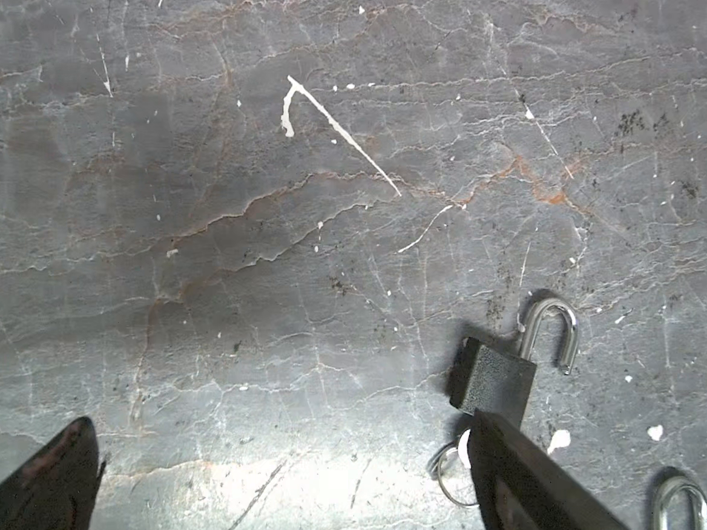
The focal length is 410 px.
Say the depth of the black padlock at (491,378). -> 18.7 cm
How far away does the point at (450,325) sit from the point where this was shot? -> 19.4 cm
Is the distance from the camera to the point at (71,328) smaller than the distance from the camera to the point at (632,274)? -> Yes
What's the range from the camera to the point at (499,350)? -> 20.2 cm
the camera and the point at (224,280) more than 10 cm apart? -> Yes
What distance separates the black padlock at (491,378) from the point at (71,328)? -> 17.1 cm
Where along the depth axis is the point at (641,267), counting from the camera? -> 22.6 cm
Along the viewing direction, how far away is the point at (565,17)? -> 21.1 cm
